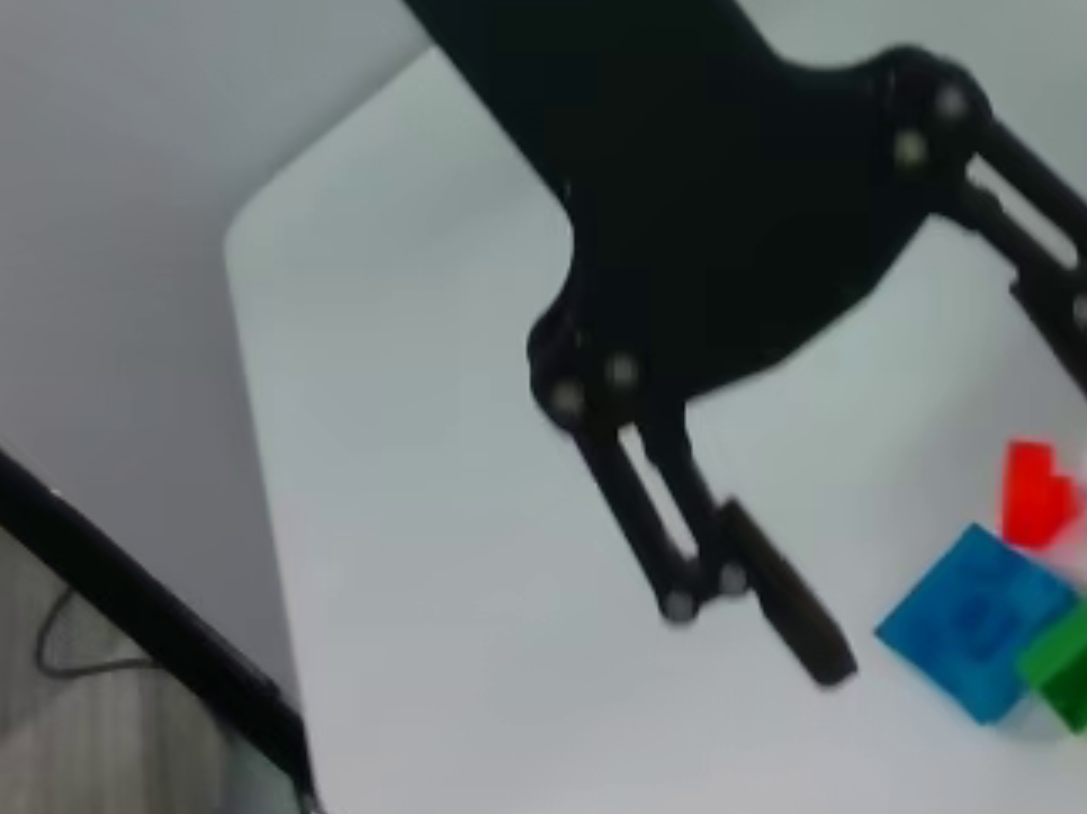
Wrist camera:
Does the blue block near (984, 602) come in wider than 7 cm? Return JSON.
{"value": false}
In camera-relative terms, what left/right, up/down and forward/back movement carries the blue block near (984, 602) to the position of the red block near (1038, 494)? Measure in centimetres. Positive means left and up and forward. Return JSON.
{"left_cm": -1.4, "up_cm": 1.9, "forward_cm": 1.3}
